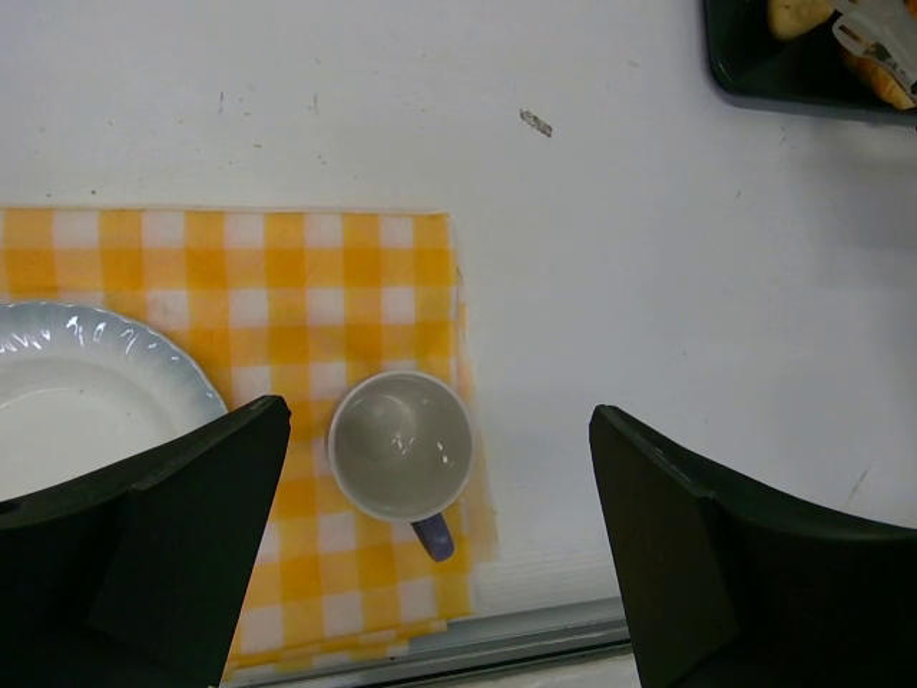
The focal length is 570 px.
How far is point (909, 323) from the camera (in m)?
0.560
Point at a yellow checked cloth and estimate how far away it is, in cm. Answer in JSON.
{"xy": [288, 287], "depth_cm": 37.2}
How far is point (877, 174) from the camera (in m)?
0.562
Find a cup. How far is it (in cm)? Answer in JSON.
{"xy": [403, 449], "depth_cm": 37.5}
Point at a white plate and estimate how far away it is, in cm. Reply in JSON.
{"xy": [72, 416], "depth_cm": 33.5}
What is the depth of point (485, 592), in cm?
41.3
